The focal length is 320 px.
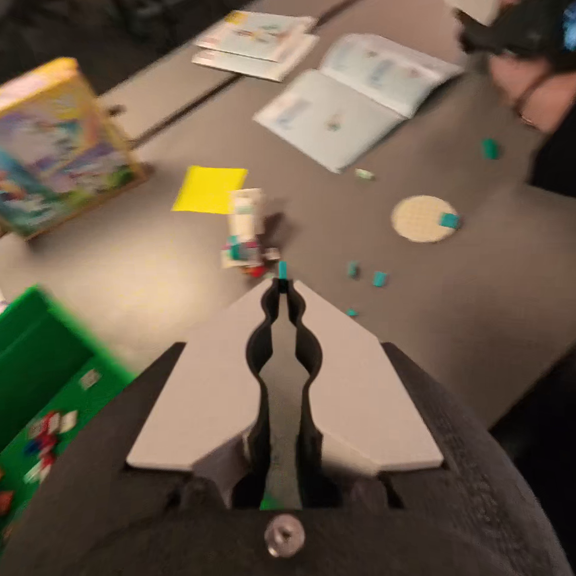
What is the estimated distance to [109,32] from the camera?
2281 millimetres

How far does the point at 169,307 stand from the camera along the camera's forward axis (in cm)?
36.9

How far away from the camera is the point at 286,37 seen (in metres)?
0.588

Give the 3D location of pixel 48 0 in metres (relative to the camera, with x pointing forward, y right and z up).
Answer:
(2.282, -1.553, 1.843)

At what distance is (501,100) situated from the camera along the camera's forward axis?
437mm

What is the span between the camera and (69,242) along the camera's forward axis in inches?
17.57

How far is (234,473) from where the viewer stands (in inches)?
2.61

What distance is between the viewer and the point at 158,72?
0.614 meters

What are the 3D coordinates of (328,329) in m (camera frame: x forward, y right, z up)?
(0.101, 0.013, -0.014)

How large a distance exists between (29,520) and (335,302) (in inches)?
11.90

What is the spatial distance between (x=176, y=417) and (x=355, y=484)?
4.1 centimetres

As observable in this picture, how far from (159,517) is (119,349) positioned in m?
0.345

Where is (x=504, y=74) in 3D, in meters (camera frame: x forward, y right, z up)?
(0.393, 0.247, 0.240)

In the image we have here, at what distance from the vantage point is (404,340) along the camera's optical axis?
30.7 cm

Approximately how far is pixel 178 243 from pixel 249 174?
0.438 feet

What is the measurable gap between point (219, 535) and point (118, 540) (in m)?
0.015

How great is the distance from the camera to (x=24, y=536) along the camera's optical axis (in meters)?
0.050
